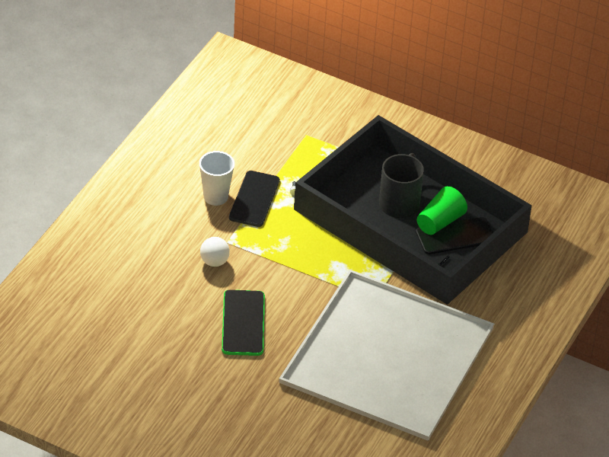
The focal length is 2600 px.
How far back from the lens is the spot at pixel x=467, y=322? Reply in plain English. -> Roughly 490 centimeters from the viewpoint.
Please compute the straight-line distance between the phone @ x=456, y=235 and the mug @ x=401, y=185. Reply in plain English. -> Just about 15 centimeters.
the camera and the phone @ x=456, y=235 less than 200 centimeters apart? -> no
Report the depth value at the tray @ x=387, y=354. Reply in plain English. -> The tray @ x=387, y=354 sits about 483 centimeters away.
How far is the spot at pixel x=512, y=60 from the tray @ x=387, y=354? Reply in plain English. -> 75 centimeters
